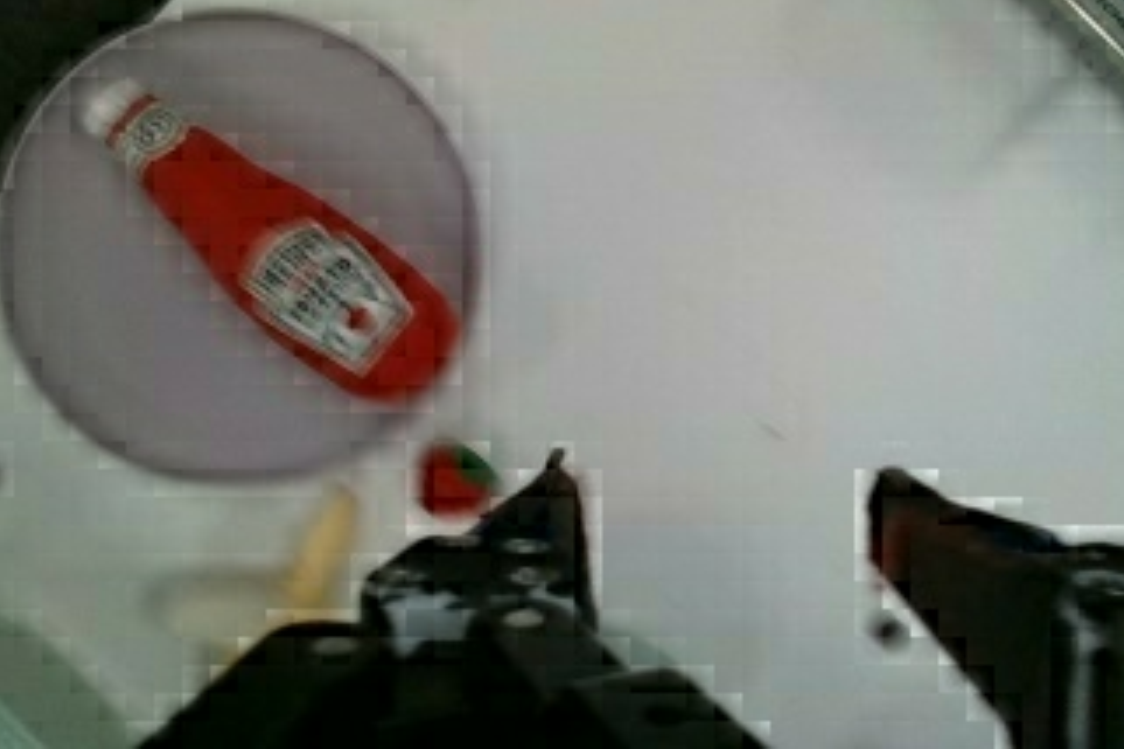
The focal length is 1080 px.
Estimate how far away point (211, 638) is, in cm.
50.4
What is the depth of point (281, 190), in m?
0.482
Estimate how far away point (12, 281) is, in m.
0.500
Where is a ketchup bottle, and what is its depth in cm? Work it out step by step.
Pixel: (271, 267)
Edges: (88, 110), (438, 373)
Apparent size = √((438 − 88)² + (373 − 110)²) = 438 px
Physical size ≈ 19.7 cm
Distance = focal length × physical size / apparent size = 1080 × 19.7 / 438 = 48.6 cm
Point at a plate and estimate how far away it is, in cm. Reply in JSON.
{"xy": [92, 344], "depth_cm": 50.1}
